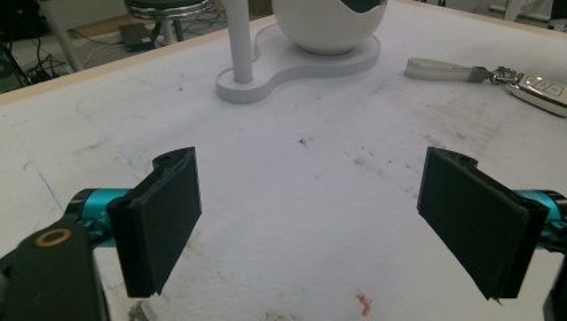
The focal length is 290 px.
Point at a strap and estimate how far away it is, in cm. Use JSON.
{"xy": [425, 70], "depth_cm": 33.8}
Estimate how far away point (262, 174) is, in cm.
22.4
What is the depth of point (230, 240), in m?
0.181
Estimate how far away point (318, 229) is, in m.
0.188
